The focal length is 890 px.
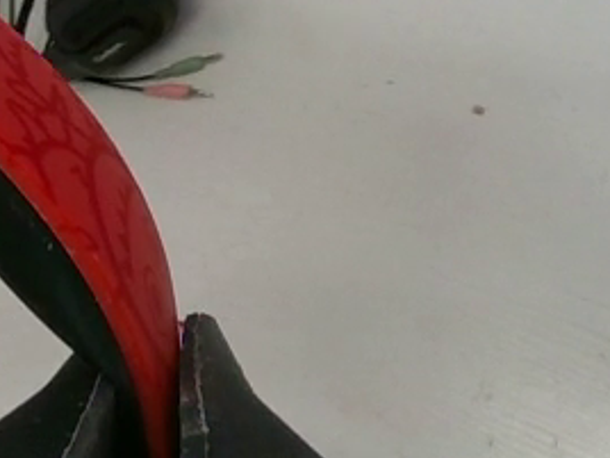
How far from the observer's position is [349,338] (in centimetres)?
49.4

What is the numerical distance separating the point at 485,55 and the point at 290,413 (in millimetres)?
229

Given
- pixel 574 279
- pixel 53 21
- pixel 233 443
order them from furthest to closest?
pixel 53 21 > pixel 574 279 > pixel 233 443

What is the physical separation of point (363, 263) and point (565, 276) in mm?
106

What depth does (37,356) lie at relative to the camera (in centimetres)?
55.6

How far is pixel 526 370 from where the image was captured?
18.12 inches

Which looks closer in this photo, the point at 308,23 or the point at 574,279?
the point at 574,279

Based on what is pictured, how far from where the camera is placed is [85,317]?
0.10 meters

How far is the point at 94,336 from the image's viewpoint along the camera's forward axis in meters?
0.10

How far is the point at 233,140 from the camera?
557mm

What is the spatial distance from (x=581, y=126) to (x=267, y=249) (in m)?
0.18

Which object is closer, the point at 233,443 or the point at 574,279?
the point at 233,443

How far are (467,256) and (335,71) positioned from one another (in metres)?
0.14

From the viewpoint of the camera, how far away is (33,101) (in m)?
0.10

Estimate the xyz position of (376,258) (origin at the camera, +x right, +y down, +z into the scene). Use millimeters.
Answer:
(38, 17, 504)

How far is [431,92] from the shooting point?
1.719 ft

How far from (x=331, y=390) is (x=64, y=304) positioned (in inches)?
15.55

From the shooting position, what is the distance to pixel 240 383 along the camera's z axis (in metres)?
0.12

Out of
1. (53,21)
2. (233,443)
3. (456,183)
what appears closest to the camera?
(233,443)

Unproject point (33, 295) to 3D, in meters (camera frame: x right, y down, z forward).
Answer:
(-0.033, 0.008, 0.105)

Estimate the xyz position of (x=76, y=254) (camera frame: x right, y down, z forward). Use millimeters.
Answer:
(-26, 3, 100)

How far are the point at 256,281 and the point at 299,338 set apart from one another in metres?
0.04

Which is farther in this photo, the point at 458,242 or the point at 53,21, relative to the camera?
the point at 53,21
